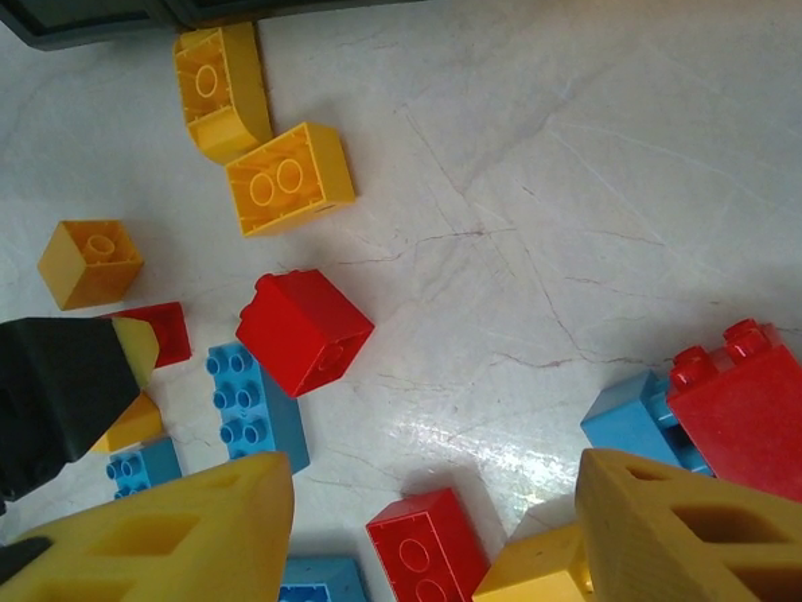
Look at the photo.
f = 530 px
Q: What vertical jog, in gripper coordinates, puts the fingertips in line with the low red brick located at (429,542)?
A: down by 10.1 cm
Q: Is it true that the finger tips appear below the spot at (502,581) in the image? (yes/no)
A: no
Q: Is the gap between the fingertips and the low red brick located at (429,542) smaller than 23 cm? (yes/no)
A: yes
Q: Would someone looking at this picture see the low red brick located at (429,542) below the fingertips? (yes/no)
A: yes
